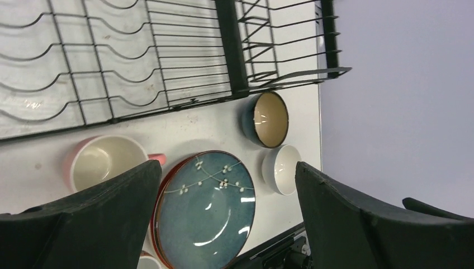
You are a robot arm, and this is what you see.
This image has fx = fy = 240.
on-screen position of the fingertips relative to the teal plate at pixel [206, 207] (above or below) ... above
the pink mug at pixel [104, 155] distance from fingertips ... 27 cm
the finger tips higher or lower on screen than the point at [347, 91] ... lower
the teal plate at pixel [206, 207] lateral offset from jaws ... 5 cm left
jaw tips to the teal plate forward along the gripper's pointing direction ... 10 cm
